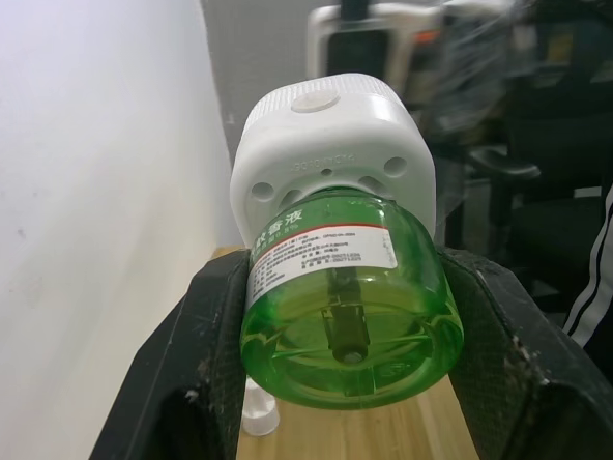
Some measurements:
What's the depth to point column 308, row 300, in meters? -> Along the camera's viewing axis, point column 308, row 300 is 0.067 m out.
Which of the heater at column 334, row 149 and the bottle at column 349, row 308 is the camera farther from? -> Of the heater at column 334, row 149 and the bottle at column 349, row 308, the more remote from the camera is the heater.
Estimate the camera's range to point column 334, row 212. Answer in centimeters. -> Seen from the camera, point column 334, row 212 lies at a depth of 7.7 cm.
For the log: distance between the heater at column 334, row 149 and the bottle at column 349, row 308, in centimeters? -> The 3D distance between the heater at column 334, row 149 and the bottle at column 349, row 308 comes to 4.0 cm.
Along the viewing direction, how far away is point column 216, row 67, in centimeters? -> Seen from the camera, point column 216, row 67 lies at a depth of 67.7 cm.
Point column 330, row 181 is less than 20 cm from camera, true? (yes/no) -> yes
